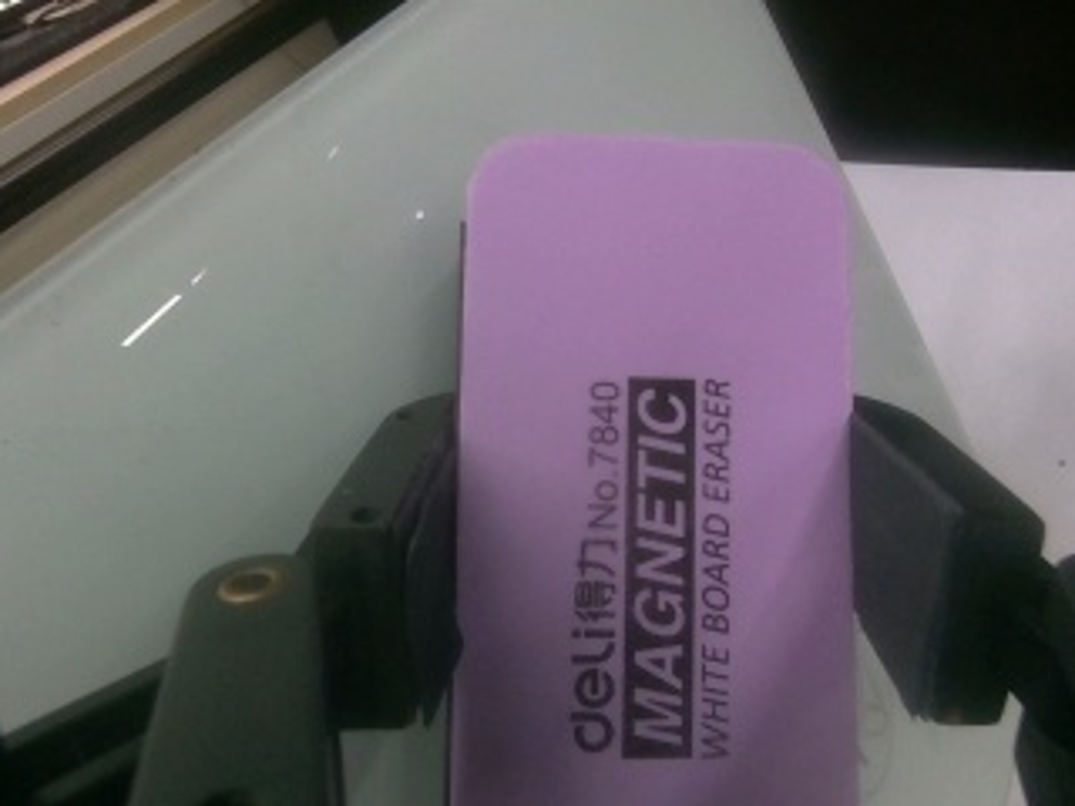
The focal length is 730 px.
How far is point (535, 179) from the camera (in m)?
0.08
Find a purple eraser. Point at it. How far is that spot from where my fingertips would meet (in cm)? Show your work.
Where the fingertips would meet: pixel (636, 451), depth ≈ 11.4 cm
Purple eraser: pixel (656, 680), depth ≈ 7.7 cm
Ahead = object depth - fingertip depth = 7.7 - 11.4 = -3.7 cm
Right of the fingertips ≈ -0.1 cm
Down from the fingertips ≈ 2.2 cm
Total distance = sqrt(ahead^2 + right^2 + down^2) = sqrt((-3.7)^2 + (-0.1)^2 + 2.2^2) = 4.3 cm
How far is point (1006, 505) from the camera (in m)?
0.07
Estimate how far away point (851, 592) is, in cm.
8.1
